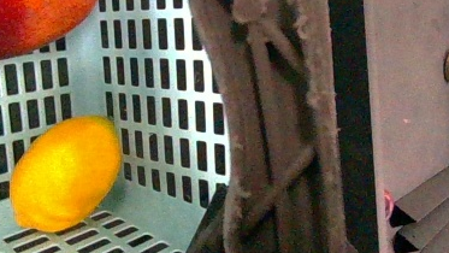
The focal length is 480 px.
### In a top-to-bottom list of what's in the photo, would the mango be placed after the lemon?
no

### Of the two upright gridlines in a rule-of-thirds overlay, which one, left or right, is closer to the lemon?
left

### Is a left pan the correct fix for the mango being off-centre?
yes

